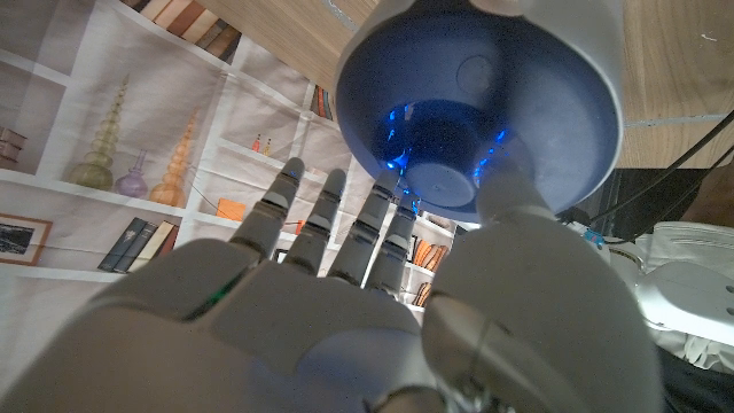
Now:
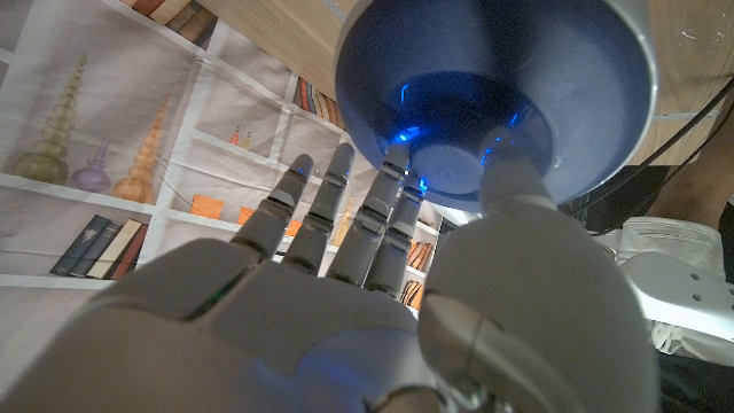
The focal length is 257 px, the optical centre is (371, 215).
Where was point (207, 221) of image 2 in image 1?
[231, 224]
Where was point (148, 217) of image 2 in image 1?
[179, 219]
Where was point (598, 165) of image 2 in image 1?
[572, 187]
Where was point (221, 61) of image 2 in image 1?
[244, 74]
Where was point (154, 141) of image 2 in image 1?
[184, 150]
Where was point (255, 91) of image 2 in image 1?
[274, 100]
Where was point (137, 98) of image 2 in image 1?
[170, 111]
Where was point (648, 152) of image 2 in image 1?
[676, 154]
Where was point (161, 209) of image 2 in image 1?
[190, 212]
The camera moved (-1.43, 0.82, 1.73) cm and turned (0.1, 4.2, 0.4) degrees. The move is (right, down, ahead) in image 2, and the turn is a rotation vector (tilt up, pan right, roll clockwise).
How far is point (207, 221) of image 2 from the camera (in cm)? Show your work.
In image 1: (231, 224)
Lens distortion: small
Corrected for the turn = (231, 224) rotated by (-0.1, -4.2, -0.4) degrees = (206, 226)
Shift in y = 226 − 221 = 5 px, too small to triangulate
Depth ≈ 55.8 cm
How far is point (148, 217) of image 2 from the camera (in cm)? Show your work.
In image 1: (179, 219)
Lens distortion: small
Corrected for the turn = (179, 219) rotated by (-0.1, -4.2, -0.4) degrees = (148, 221)
Shift in y = 221 − 217 = 4 px, too small to triangulate
Depth ≈ 49.6 cm
